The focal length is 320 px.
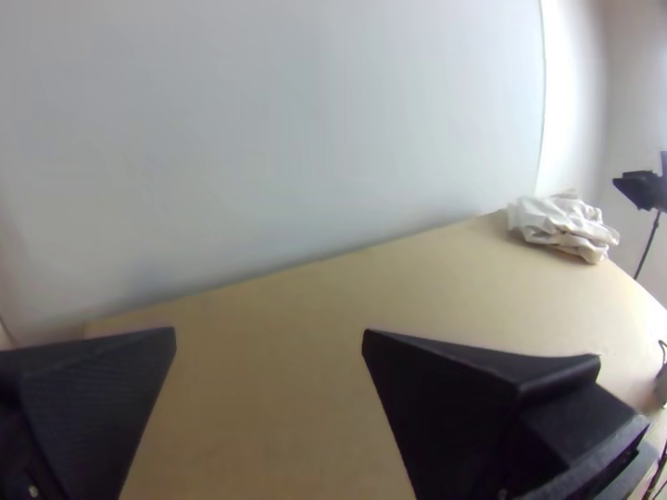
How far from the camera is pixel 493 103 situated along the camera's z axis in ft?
2.670

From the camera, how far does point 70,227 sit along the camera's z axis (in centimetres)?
48.0

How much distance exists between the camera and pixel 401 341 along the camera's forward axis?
88 millimetres

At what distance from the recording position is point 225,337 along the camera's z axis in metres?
0.477

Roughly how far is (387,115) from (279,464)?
2.299 ft

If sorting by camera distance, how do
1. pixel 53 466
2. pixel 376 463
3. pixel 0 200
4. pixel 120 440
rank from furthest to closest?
pixel 0 200, pixel 376 463, pixel 120 440, pixel 53 466

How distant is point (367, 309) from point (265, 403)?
0.766ft

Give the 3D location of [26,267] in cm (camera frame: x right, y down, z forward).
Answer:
(-66.1, 3.5, 45.6)

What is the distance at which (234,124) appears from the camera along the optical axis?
1.817 ft

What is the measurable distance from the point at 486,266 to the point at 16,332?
45.62 inches

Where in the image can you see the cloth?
(562, 225)

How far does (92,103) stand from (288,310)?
20.40 inches

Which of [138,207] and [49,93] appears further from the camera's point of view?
[138,207]

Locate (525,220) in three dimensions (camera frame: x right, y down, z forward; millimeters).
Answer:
(505, -75, 719)

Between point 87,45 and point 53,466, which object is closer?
point 53,466

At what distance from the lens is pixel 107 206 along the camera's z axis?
0.504m

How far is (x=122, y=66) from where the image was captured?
39.9 centimetres

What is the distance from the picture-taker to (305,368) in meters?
0.431
